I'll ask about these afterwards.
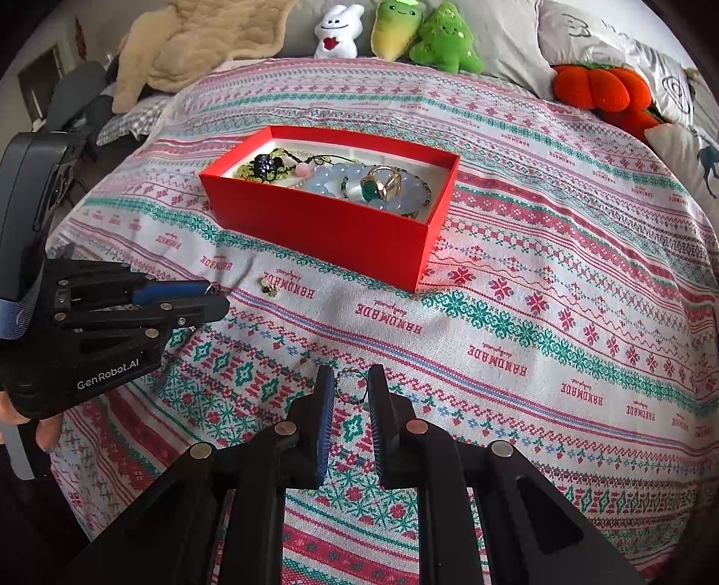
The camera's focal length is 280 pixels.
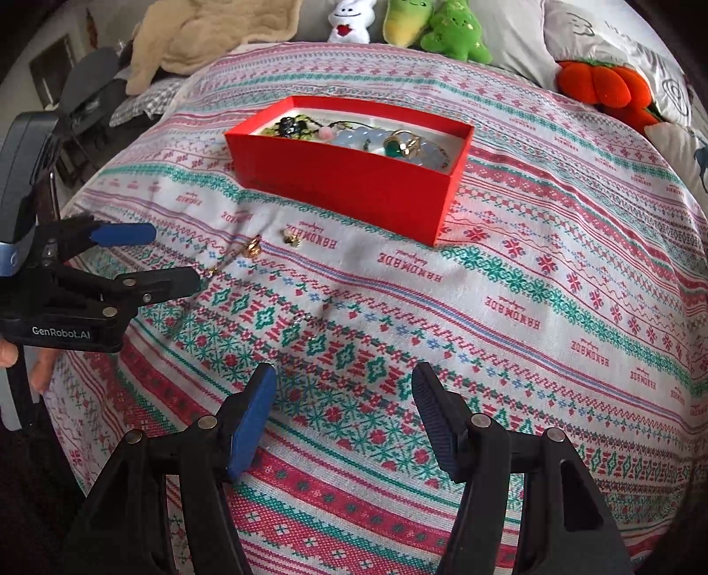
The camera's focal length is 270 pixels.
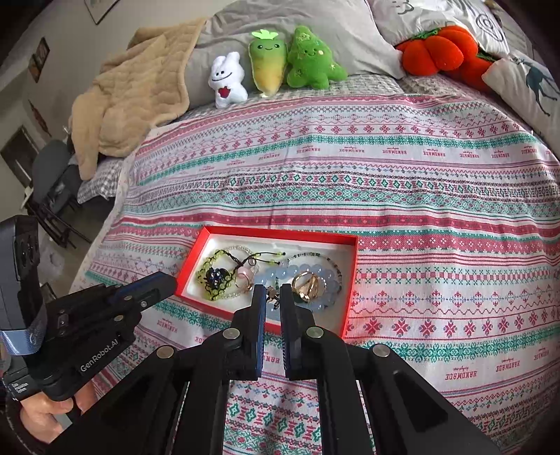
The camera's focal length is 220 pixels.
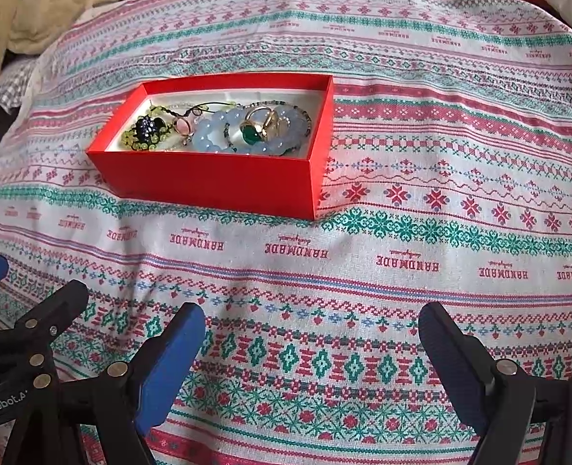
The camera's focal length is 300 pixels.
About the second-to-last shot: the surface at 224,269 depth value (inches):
8.6
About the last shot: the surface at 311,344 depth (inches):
6.4
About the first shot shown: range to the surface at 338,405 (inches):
5.5
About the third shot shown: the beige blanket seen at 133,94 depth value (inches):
25.8
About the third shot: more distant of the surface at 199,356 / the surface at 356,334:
surface at 356,334
